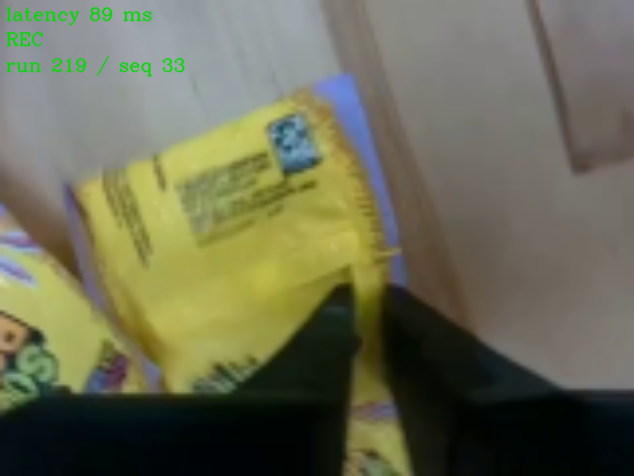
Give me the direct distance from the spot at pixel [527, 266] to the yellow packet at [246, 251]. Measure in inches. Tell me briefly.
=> Approximately 2.2 in.
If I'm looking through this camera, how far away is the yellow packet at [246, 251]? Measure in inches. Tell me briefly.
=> Maybe 3.7 in.
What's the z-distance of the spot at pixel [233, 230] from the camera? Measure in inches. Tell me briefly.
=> Maybe 3.6 in.
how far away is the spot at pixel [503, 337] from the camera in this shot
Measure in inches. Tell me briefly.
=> The depth is 3.3 in.
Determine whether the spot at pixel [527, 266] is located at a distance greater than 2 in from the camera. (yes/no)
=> yes
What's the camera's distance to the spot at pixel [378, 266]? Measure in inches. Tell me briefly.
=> It's 3.6 in away.
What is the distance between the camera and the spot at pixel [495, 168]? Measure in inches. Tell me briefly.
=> The spot at pixel [495, 168] sits about 3.0 in away.
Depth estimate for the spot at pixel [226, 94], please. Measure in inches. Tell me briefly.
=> Approximately 3.1 in.
